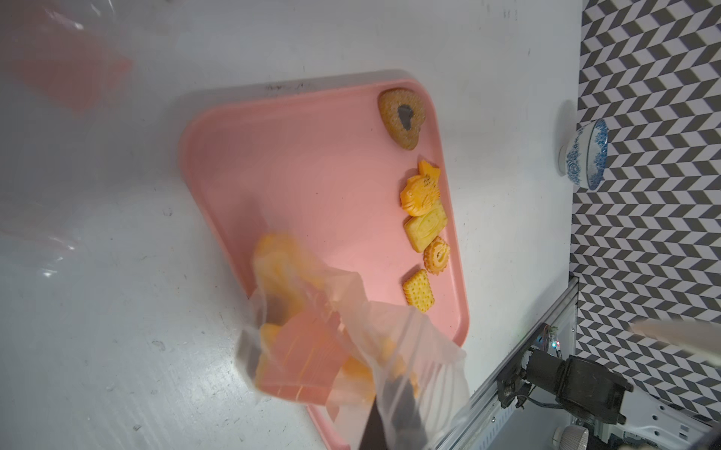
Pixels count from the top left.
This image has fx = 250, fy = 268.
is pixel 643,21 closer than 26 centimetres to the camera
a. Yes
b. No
b
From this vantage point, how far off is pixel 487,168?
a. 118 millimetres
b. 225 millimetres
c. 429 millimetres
c
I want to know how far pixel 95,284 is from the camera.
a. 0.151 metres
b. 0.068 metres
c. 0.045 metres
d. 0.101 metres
a
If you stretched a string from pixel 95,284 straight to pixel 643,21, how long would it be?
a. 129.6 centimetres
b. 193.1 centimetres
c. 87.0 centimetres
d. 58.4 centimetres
c
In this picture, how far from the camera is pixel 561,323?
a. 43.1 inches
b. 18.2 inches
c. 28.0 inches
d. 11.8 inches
c
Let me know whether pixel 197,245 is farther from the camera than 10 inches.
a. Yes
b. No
b
